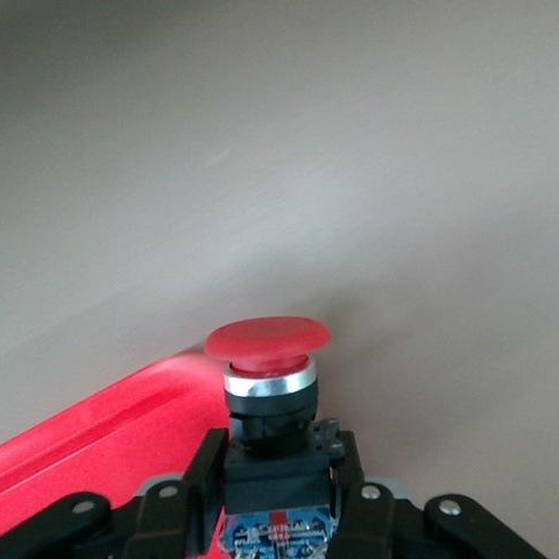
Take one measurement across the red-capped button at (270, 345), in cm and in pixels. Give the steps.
Actual size ≈ 3.9 cm
Edge pixels: (208, 353), (328, 339)
Size in the image = √((328 − 208)² + (353 − 339)²) = 121 px
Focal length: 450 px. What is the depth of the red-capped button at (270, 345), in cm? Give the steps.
Depth = focal length × actual size ÷ size in the image = 450 × 3.9 ÷ 121 = 14.5 cm
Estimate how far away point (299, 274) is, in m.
0.25
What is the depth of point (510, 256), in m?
0.25
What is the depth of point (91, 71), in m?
0.24
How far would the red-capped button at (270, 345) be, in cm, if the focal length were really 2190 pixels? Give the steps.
Depth = focal length × actual size ÷ size in the image = 2190 × 3.9 ÷ 121 = 70.6 cm
